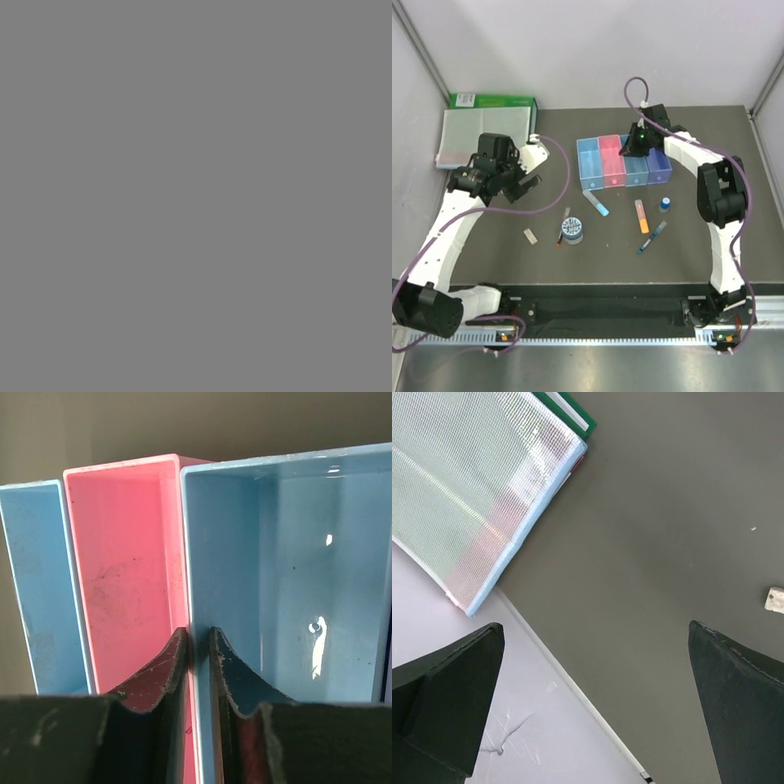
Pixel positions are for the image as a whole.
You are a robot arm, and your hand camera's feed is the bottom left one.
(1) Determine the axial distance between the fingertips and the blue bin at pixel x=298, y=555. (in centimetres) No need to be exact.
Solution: 4
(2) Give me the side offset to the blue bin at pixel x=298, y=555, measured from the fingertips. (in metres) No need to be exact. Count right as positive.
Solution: 0.05
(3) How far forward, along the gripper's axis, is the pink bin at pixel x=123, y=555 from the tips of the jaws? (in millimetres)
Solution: 56
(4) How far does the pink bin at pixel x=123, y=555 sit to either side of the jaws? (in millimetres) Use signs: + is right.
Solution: -46
